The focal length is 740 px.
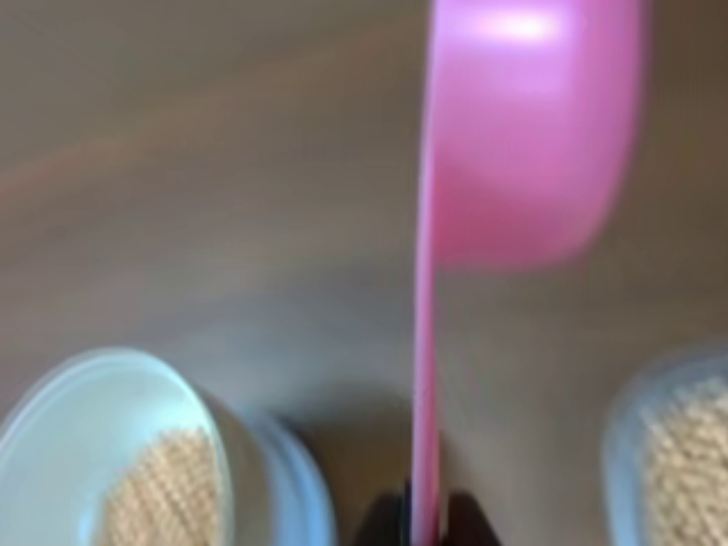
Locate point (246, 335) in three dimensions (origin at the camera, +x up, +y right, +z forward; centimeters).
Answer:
(-4.0, -7.3, 48.1)

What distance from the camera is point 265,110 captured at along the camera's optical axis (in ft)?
1.803

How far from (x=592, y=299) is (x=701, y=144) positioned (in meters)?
0.100

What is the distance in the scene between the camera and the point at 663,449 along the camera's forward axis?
0.873ft

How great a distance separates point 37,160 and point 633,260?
53.6cm

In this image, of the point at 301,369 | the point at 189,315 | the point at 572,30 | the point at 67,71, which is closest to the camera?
the point at 572,30

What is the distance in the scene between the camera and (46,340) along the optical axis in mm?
581

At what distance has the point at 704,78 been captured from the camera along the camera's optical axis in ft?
1.249

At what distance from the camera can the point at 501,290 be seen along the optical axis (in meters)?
0.400

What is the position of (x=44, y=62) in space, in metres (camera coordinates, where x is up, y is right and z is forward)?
(0.155, -0.233, 0.557)

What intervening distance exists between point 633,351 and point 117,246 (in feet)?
1.298

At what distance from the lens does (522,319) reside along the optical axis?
388mm

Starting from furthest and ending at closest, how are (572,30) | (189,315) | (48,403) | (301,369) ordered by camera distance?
1. (189,315)
2. (301,369)
3. (48,403)
4. (572,30)

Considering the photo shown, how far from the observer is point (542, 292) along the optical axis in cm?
38.7

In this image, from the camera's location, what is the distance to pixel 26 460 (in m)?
0.403

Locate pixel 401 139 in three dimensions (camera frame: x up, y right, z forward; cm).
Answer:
(8.6, 2.5, 47.3)

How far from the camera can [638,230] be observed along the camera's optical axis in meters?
0.371

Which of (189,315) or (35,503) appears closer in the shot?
(35,503)

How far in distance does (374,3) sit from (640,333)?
0.932ft

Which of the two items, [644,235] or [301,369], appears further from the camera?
[301,369]

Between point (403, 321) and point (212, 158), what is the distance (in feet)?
0.731

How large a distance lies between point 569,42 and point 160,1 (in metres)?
0.453

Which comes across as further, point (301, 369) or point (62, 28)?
point (62, 28)
